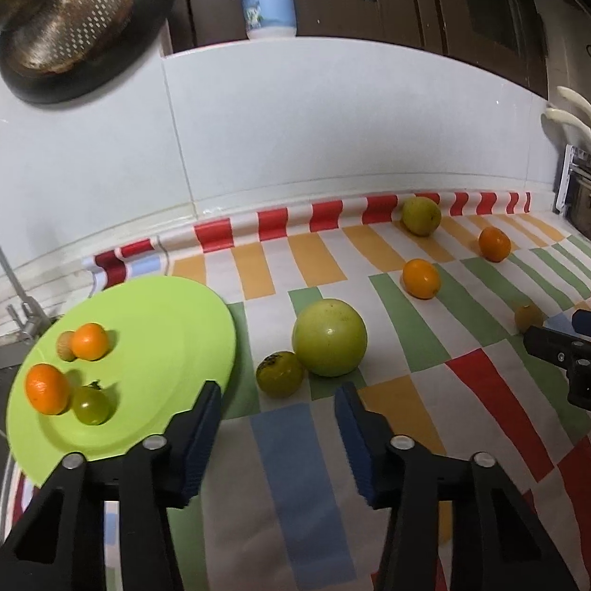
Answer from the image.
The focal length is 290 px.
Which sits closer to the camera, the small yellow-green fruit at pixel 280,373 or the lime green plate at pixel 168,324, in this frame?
The small yellow-green fruit
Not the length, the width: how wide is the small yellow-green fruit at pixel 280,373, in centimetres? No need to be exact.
3 centimetres
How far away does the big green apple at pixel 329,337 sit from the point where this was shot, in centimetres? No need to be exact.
17 centimetres
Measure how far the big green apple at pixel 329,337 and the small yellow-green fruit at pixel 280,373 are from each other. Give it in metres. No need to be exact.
0.04 metres
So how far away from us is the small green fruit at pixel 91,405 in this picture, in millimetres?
158 millimetres
